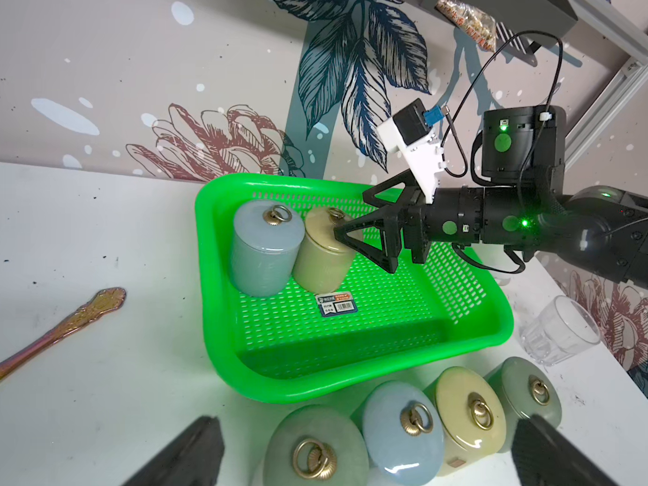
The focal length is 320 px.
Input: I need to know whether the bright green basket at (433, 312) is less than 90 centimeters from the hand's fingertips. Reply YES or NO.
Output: YES
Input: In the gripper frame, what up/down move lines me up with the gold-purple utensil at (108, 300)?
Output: 10.4 centimeters down
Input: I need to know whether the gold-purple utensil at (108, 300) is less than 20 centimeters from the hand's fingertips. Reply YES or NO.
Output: NO
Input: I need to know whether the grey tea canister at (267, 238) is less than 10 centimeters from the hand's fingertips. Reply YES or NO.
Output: NO
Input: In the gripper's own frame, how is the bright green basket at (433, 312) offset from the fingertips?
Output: 10.1 centimeters right, 22.4 centimeters down, 34.4 centimeters forward
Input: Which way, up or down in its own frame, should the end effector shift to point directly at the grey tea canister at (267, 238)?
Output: down
